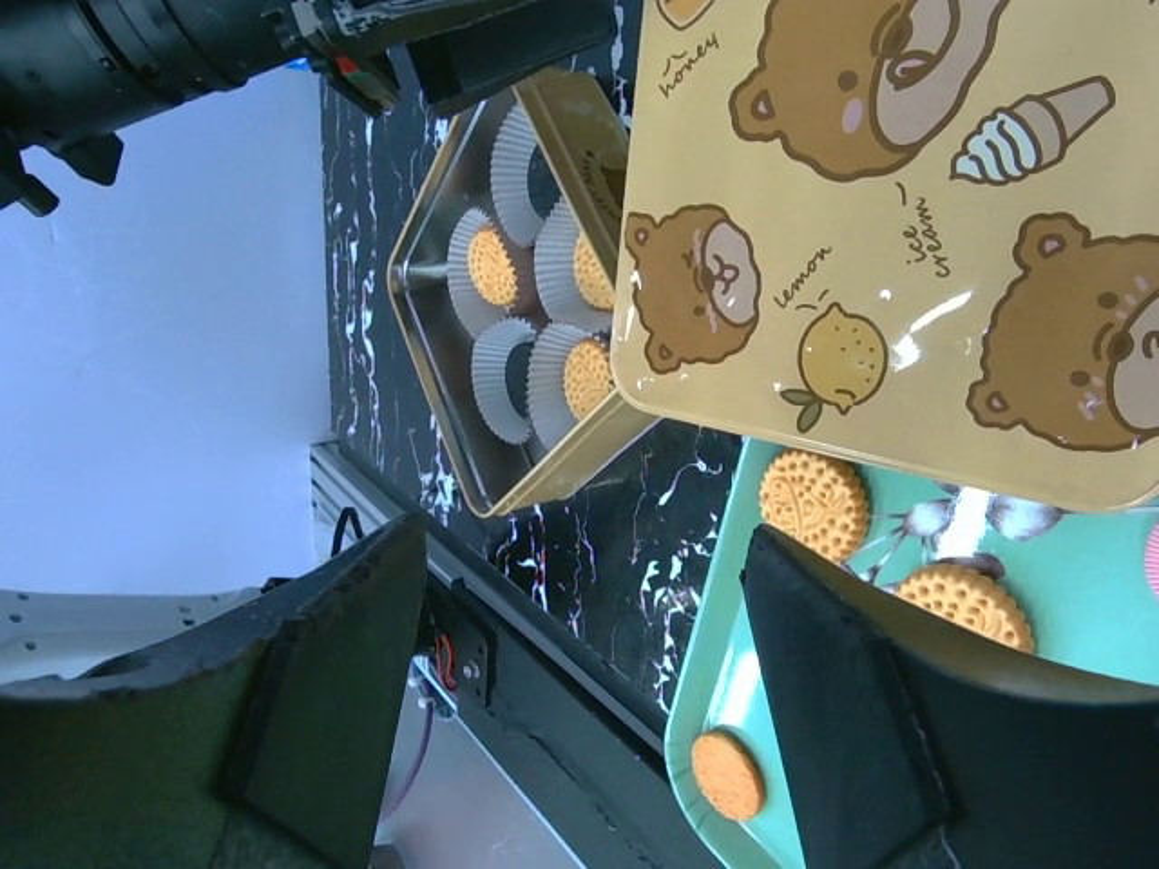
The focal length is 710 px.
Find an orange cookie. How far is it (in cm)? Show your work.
Location: (810, 493)
Edge pixels: (768, 469), (865, 528)
Size in the image = √((865 - 768)² + (528 - 469)²) = 114 px
Physical size ≈ 4.5 cm
Depth = focal length × physical size / size in the image = 710 × 4.5 / 114 = 28.0 cm
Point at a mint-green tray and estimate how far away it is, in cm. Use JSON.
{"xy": [1069, 565], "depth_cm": 22.0}
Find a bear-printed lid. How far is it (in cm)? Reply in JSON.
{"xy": [891, 239], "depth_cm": 21.7}
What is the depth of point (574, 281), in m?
0.36
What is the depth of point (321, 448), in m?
0.81
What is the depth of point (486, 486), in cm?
42.3
